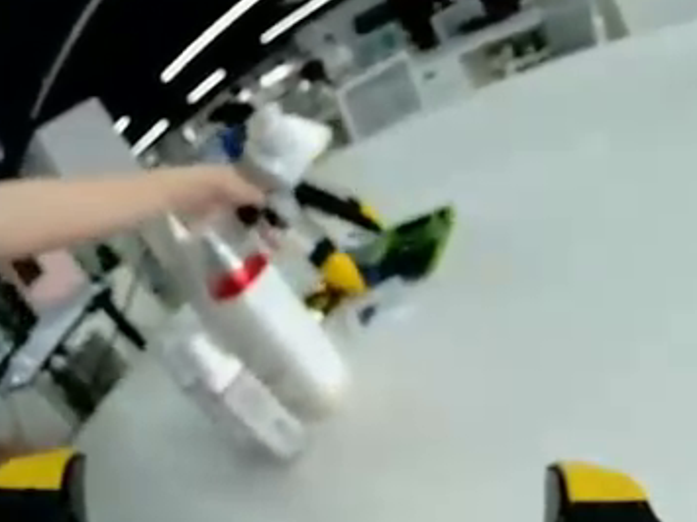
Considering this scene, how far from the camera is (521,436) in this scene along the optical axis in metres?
0.20

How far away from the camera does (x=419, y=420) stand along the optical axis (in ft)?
0.82

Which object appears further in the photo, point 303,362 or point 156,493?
point 156,493

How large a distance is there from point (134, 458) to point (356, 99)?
163.2cm

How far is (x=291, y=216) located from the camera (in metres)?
0.42

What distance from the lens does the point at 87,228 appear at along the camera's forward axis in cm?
35.5

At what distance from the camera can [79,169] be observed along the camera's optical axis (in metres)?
3.68

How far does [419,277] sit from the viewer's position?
39.0cm

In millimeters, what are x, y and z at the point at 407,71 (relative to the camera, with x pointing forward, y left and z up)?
(1787, -283, 878)

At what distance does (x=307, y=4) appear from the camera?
4.54 meters

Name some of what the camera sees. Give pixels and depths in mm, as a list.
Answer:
- white table [646, 293]: 220 mm

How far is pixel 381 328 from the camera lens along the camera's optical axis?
0.36 m

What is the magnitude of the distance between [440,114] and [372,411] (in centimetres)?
79.7

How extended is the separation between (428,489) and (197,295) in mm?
205

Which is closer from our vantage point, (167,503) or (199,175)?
(167,503)

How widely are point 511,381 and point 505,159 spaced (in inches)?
14.10

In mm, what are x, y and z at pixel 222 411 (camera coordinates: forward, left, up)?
(263, 85, -103)

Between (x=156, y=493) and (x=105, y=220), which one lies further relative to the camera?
(x=105, y=220)
